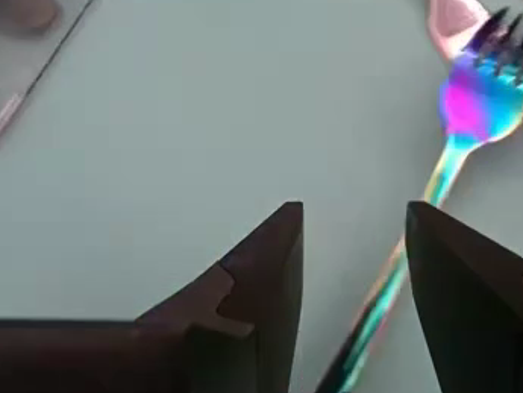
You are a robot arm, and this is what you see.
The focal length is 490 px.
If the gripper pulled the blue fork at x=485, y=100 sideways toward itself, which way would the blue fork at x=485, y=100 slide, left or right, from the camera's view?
Left.

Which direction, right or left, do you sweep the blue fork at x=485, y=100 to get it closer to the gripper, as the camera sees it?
Left.

